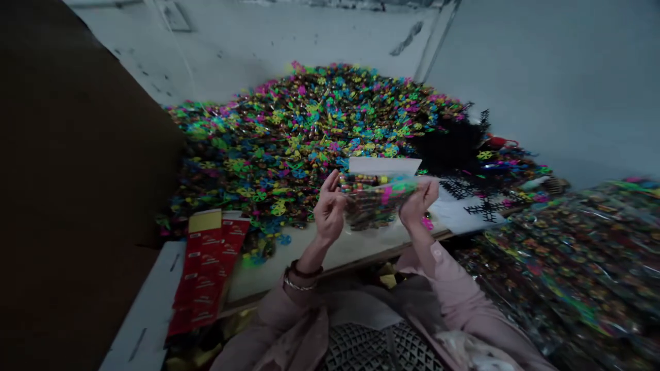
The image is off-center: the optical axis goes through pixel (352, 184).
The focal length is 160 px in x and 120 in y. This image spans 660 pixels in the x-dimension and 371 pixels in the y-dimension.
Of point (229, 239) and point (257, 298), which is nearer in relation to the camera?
point (257, 298)

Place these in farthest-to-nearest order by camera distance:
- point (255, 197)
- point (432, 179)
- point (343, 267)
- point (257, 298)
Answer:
point (255, 197)
point (343, 267)
point (257, 298)
point (432, 179)

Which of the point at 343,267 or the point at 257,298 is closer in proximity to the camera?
the point at 257,298

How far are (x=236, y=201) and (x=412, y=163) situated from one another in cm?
58.5

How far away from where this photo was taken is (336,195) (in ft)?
0.839

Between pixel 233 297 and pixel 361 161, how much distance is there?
1.736 ft

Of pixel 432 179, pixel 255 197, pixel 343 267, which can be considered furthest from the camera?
pixel 255 197

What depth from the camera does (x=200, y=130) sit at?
0.723m

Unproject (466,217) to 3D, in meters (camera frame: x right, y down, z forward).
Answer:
(0.413, 0.158, 0.594)

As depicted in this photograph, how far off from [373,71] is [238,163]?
95.6 centimetres

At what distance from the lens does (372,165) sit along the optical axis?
267 mm

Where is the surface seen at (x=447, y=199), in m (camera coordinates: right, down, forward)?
(0.378, 0.079, 0.650)

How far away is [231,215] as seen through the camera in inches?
19.97

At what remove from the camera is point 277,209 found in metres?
0.471

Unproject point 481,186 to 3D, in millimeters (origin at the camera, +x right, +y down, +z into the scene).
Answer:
(531, 13, 673)

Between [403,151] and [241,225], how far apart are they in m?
0.735

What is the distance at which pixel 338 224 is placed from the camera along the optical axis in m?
0.266

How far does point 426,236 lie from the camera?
0.963ft

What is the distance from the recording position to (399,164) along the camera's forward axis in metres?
0.260

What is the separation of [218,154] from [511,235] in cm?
103.1

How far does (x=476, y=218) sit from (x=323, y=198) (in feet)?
1.992

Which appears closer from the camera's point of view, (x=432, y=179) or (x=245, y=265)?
(x=432, y=179)

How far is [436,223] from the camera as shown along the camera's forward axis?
56.8cm
